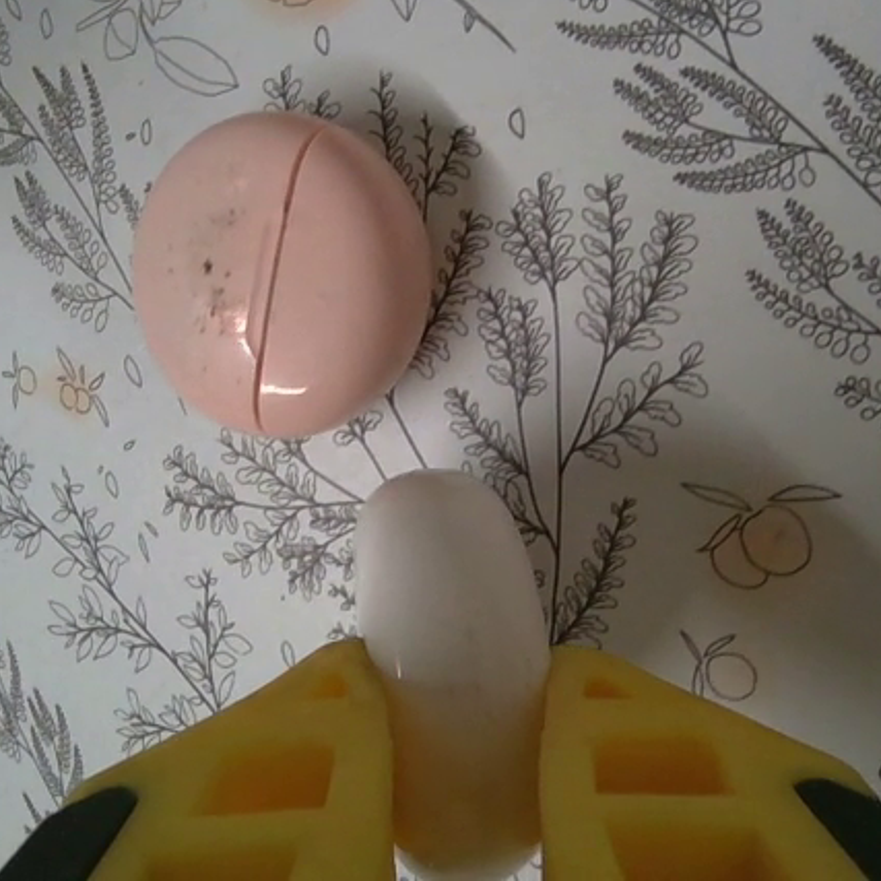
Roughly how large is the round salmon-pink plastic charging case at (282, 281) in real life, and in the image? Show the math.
Real size ~ 4.7 cm
Edges: (282, 114), (282, 438)
Apparent size = 438 - 114 = 324 px
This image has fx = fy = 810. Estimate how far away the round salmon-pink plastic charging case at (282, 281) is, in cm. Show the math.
Distance from the camera = focal length * real size / apparent size = 810 * 4.7 / 324 = 11.8 cm
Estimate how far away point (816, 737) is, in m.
0.107
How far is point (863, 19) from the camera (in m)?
0.098
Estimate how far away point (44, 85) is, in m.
0.158
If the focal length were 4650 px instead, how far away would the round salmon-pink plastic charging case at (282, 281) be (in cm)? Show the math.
Distance from the camera = focal length * real size / apparent size = 4650 * 4.7 / 324 = 67.5 cm
